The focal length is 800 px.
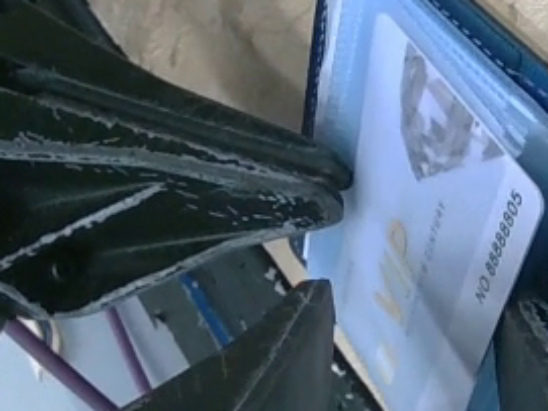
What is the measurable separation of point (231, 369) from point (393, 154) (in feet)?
0.214

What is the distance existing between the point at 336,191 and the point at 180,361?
227mm

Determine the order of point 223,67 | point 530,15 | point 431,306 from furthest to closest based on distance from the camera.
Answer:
point 223,67 → point 431,306 → point 530,15

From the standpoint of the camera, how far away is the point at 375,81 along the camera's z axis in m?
0.151

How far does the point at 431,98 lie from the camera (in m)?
0.134

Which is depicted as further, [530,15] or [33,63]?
[33,63]

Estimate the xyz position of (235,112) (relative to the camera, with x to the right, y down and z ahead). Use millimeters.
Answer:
(-7, -19, 170)

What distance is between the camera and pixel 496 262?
12.7cm

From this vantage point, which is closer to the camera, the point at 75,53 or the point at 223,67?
the point at 75,53

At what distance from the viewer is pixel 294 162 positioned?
0.545 ft

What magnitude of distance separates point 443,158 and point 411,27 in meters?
0.023

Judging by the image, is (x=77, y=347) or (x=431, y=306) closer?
(x=431, y=306)

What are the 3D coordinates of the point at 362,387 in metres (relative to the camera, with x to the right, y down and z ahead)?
(0.025, 0.051, 0.223)

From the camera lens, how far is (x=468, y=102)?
0.411 feet

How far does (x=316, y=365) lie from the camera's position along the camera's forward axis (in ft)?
0.412

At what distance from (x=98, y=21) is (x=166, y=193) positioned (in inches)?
7.99

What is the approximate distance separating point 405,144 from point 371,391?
93mm

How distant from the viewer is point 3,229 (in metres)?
0.190

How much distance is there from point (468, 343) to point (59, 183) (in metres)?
0.094

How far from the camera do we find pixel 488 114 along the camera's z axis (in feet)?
0.405

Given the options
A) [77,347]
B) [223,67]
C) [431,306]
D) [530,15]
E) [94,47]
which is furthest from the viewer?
[77,347]

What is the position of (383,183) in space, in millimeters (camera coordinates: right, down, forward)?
(22, -4, 158)

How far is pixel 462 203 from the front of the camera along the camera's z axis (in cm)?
13.4
